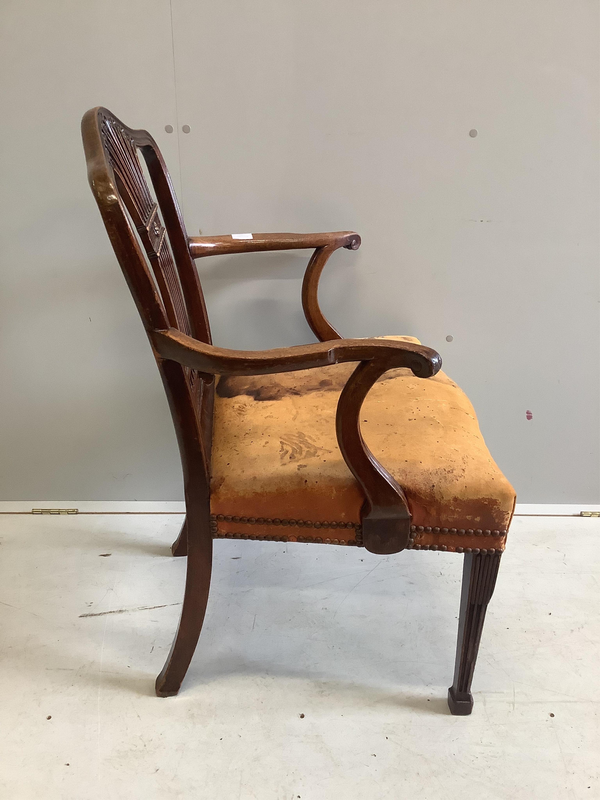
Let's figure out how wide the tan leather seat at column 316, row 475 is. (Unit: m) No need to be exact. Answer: 0.49
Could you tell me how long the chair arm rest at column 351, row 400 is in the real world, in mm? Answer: 440
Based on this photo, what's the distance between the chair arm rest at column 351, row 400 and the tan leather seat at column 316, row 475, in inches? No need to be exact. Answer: 6
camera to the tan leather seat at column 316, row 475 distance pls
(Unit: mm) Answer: 1184
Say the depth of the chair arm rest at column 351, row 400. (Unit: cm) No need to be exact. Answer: 109
